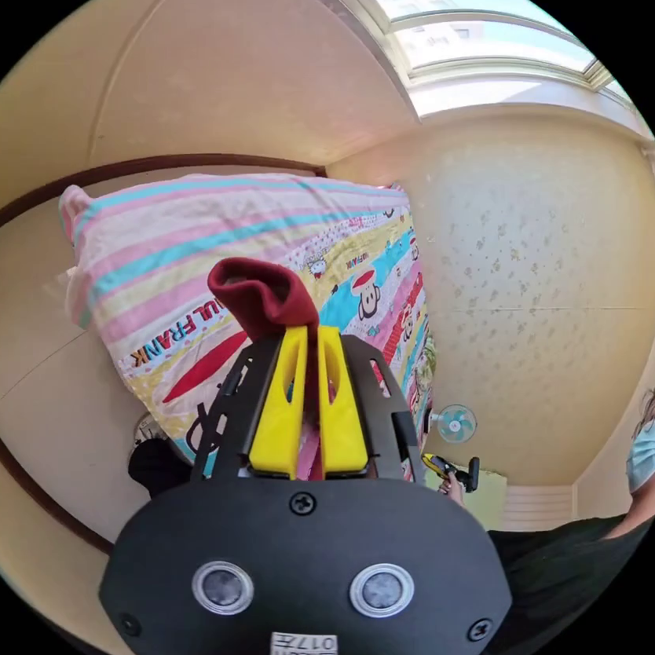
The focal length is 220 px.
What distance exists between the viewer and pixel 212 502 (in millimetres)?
42

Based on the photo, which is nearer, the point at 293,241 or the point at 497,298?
the point at 293,241

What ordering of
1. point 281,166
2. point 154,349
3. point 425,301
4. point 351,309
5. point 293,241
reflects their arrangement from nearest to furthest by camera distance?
point 154,349 → point 293,241 → point 351,309 → point 281,166 → point 425,301

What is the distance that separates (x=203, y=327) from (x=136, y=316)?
0.10 m

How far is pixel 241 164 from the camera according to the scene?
0.94 metres

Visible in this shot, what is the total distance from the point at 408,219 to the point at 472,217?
1.495 ft

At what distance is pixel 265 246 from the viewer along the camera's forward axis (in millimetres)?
379

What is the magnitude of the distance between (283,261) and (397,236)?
2.811 ft

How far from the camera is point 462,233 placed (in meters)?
1.27

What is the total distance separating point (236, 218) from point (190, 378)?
0.853 ft

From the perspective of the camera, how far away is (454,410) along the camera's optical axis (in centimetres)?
172.2

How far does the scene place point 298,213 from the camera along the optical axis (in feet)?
1.46

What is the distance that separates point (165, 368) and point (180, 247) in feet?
0.53

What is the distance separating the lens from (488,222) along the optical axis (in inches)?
45.47

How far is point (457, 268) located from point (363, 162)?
1004 mm

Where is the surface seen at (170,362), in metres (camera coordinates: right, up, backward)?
(-0.203, -0.045, -0.240)

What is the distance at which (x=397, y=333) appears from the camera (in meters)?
1.03

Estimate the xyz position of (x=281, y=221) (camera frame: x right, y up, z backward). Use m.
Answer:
(-0.088, 0.210, -0.403)

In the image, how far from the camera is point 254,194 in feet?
1.14

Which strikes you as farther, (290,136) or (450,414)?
(450,414)

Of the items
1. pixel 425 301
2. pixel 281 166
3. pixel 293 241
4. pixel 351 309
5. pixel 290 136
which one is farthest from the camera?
pixel 425 301

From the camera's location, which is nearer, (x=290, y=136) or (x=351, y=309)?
(x=351, y=309)

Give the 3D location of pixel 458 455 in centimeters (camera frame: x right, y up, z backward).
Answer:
(160.2, -151.4, -215.9)
